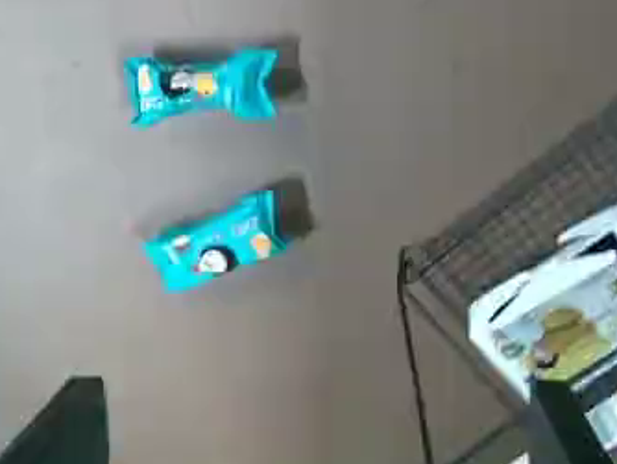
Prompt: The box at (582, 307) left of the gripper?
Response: No.

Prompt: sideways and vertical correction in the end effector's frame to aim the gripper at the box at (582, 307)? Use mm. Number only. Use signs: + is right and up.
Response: (173, -119)

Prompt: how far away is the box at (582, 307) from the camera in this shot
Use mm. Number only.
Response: 537

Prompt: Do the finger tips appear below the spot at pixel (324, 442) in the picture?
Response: No.

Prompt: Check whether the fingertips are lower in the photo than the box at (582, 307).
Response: Yes.

